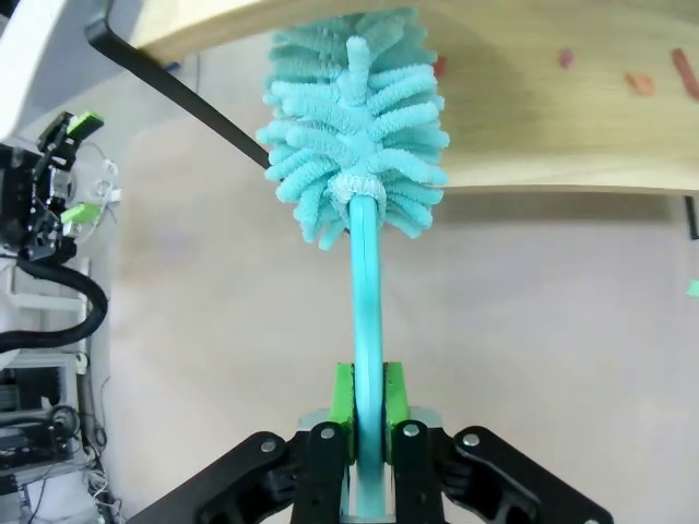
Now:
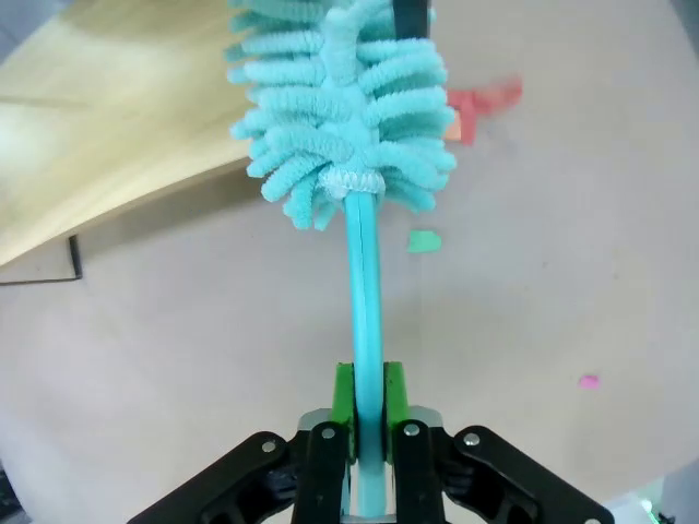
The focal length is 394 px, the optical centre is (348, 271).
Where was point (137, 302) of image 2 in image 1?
[443, 285]
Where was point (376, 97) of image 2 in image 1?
moved
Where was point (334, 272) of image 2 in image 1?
[638, 298]
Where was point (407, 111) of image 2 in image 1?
moved
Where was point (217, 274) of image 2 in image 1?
[543, 277]
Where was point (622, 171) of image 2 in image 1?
out of view
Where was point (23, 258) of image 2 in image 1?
[452, 193]
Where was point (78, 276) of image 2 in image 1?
hidden
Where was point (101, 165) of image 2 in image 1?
[594, 145]
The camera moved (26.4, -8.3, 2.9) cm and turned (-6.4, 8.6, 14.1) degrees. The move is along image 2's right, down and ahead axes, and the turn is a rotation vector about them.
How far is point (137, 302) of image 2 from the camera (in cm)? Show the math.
In image 1: (443, 285)
Lens distortion: too large to triangulate
Estimated depth ≈ 38.6 cm
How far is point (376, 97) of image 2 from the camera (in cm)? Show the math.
In image 1: it moved, so can't triangulate
Estimated depth ≈ 11.9 cm
